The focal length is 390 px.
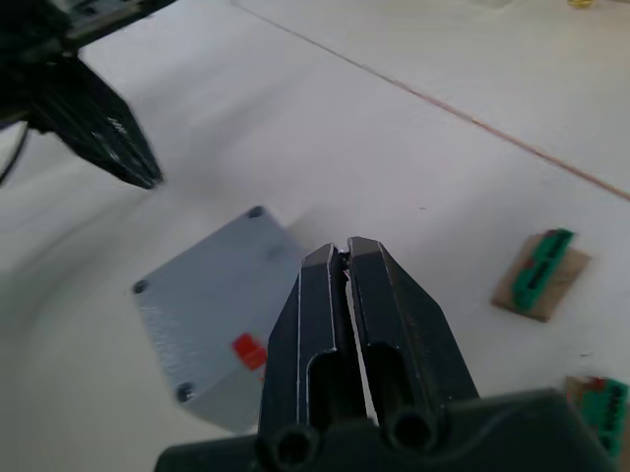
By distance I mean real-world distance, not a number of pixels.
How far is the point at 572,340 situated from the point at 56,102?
0.833 feet

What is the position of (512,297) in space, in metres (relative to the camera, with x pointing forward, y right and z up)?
(0.180, 0.092, -0.031)

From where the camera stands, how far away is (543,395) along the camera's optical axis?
5.1 cm

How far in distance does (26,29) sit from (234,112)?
183 mm

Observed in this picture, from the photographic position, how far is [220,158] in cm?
29.2

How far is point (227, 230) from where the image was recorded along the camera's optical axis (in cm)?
15.9

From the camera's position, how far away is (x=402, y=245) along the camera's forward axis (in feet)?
0.703

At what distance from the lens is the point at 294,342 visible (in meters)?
0.068

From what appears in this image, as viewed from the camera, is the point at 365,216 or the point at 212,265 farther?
the point at 365,216

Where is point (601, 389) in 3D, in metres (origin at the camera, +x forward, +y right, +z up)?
(0.145, 0.109, -0.060)

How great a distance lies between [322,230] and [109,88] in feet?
0.431

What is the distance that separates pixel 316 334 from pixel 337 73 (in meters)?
0.329

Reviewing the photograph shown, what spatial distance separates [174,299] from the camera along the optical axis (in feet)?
0.498

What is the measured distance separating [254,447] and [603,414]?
0.477 ft

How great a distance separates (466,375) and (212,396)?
9.9 cm

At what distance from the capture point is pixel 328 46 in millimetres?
398

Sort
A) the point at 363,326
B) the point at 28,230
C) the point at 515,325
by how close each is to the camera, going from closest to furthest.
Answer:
the point at 363,326
the point at 515,325
the point at 28,230

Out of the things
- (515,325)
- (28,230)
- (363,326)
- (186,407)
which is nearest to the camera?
(363,326)

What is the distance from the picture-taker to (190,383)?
0.424 feet

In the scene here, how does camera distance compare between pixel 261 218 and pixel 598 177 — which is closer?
pixel 261 218

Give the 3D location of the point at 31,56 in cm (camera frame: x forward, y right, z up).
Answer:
(16.3, -12.2, 7.5)

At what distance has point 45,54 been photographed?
16.6 cm
